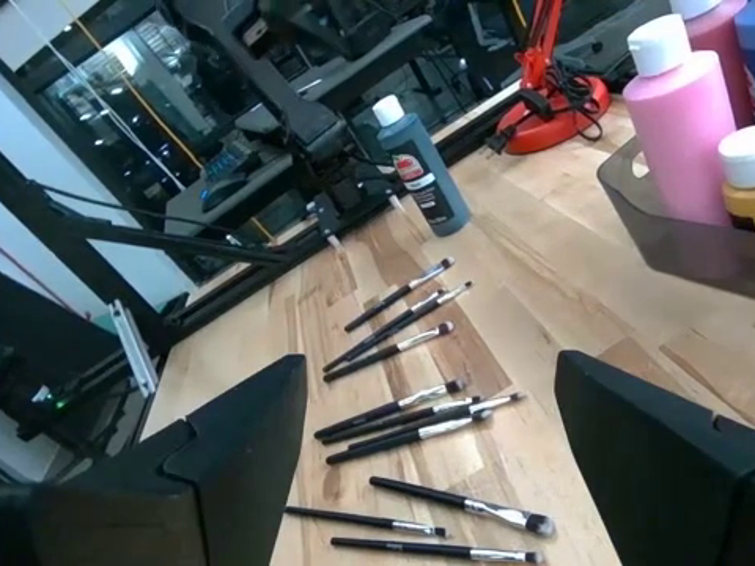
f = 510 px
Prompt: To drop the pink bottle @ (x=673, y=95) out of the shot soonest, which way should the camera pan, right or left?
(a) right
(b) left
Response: (b)

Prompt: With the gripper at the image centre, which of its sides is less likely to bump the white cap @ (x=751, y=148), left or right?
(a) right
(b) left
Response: (b)

